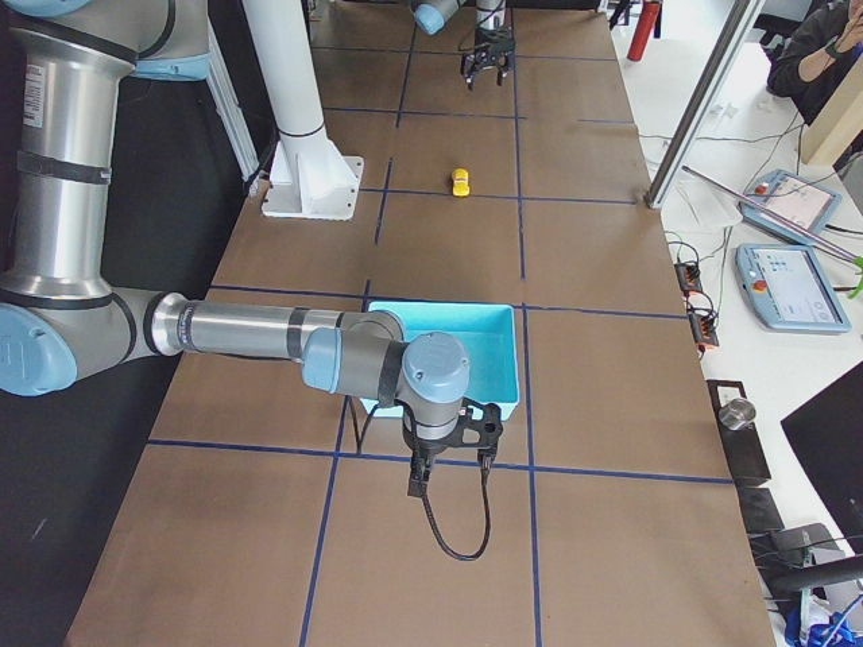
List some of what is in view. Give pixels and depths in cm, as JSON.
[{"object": "yellow beetle toy car", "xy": [460, 175], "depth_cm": 147.5}, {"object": "aluminium frame post", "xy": [742, 20], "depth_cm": 101.8}, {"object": "red fire extinguisher", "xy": [637, 50], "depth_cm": 208.6}, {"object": "silver metal rod", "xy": [776, 214], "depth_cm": 149.9}, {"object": "black monitor corner", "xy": [827, 430], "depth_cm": 89.9}, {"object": "silver metal cup", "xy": [734, 414], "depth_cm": 108.3}]
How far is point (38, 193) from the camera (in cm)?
55.6
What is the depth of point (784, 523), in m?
1.026
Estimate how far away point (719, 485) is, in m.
0.982
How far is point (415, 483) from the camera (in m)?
0.697
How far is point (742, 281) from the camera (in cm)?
141.1
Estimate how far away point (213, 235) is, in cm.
149.5
